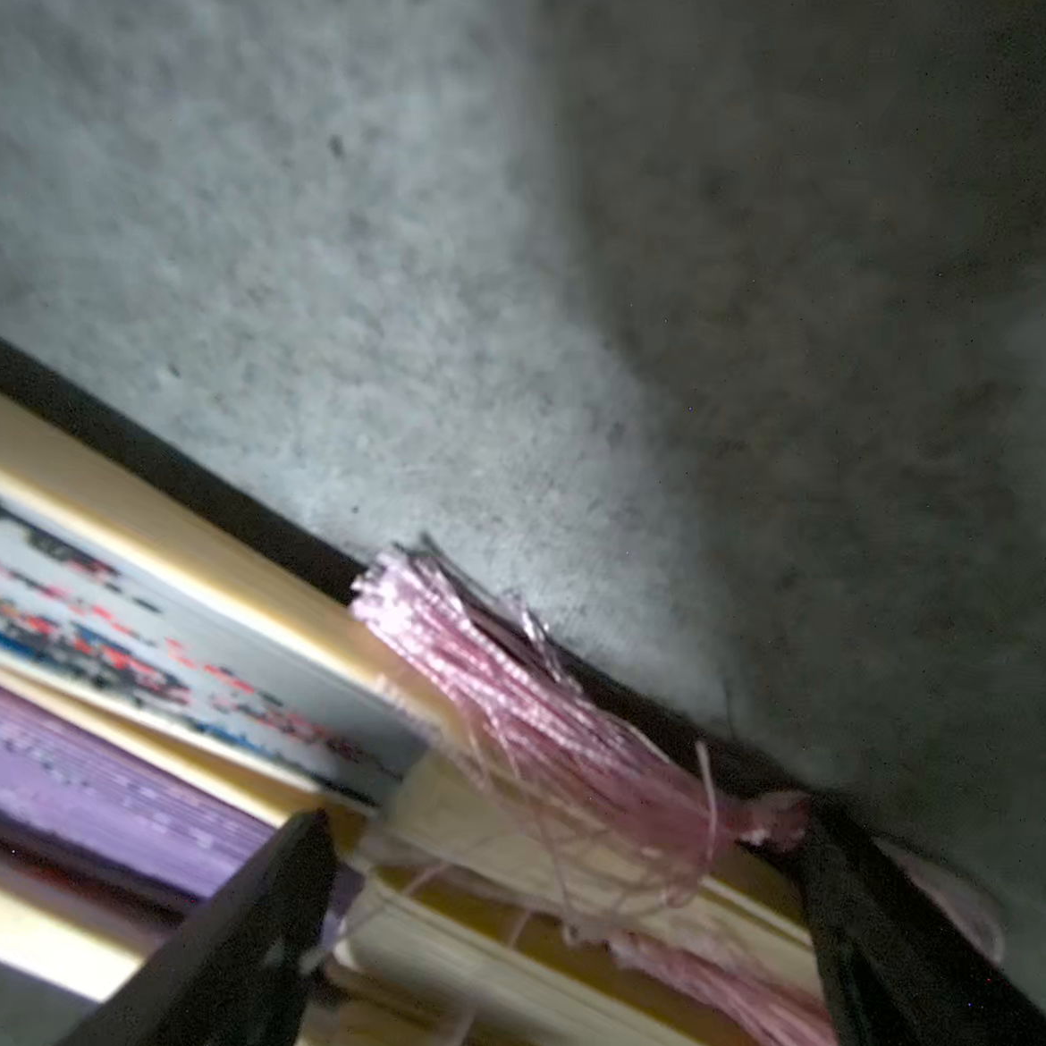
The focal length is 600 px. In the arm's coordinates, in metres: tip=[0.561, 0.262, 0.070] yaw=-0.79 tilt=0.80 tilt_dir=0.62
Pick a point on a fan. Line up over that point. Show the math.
Fan: at (31, 573)
Going straight down, the gripper lands at: (572, 849)
Offset right in the picture ≈ -0.077 m
Offset up in the picture ≈ 0.035 m
Picture right, in the arm's axes = (cos(yaw), sin(yaw)) = (cos(-0.79), sin(-0.79)) = (0.704, -0.710)
Picture up, in the arm's axes = (-sin(yaw), cos(yaw)) = (0.710, 0.704)
Move = offset right × picture right + offset up × picture up = -0.077 × (0.704, -0.710) + 0.035 × (0.710, 0.704) = (-0.029, 0.079) m
Target = tip + move = (0.561, 0.262) + (-0.029, 0.079) = (0.532, 0.341) m
Distance to move = √((-0.029)² + 0.079²) = 0.084 m
Lined up already (within 0.02 m)? 0.084 ≥ 0.02, so no
